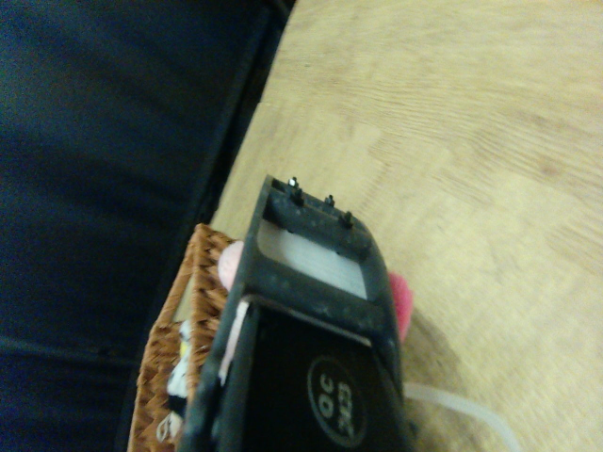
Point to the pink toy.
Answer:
(401, 303)

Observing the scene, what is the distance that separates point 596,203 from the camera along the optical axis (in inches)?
3.74
